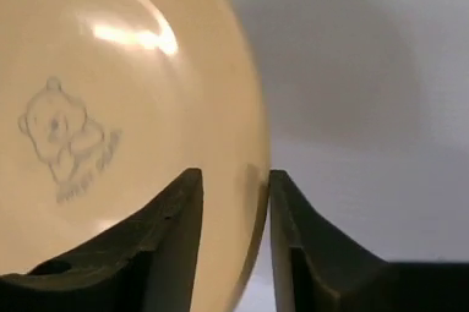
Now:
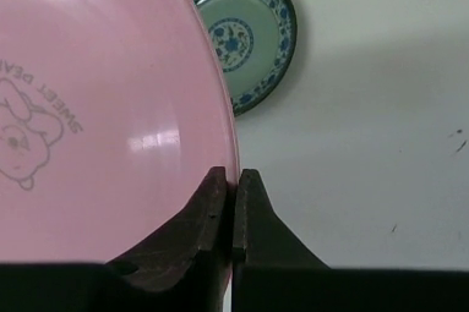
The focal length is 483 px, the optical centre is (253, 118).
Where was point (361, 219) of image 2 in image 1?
out of view
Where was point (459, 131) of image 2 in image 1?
out of view
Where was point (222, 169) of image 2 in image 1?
on the gripper
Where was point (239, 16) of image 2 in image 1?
out of view
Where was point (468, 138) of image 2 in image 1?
out of view
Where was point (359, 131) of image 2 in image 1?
out of view
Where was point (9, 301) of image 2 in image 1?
on the gripper
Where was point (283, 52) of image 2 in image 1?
out of view
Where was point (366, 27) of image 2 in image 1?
out of view
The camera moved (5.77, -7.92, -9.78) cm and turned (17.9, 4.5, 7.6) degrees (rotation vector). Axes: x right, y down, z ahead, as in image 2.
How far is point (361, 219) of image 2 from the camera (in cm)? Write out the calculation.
Match in image 1: out of view, so can't triangulate
Estimated depth ≈ 38.0 cm
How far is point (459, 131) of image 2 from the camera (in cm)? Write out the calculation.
Match in image 1: out of view, so can't triangulate
Estimated depth ≈ 36.6 cm
